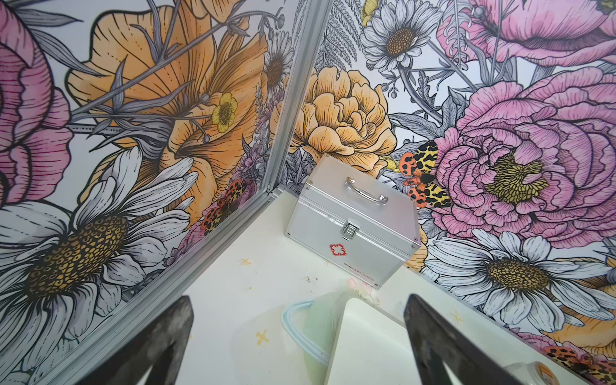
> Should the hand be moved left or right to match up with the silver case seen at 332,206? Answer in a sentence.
Aligning the TCP with the silver case seen at 332,206 requires a shift to the right.
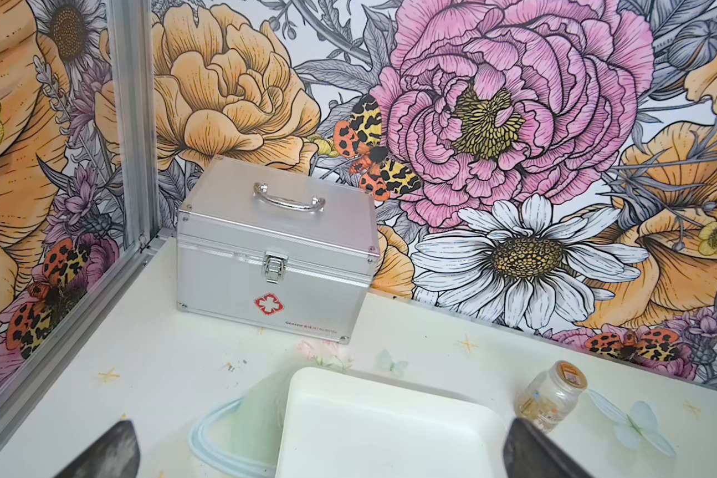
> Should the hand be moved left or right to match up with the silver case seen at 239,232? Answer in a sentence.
Aligning the TCP with the silver case seen at 239,232 requires a shift to the left.
